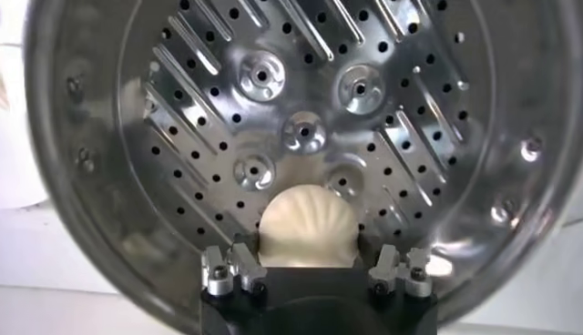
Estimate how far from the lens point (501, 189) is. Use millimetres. Close to 207mm.
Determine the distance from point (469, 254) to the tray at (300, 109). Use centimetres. Roughly 16.0cm in a straight line.
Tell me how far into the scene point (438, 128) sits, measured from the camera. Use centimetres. Somewhere near 22.5cm.
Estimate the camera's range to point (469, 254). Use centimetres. Around 21.0cm.
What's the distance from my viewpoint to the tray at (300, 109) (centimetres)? Around 22.4cm.
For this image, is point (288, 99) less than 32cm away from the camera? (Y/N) Y
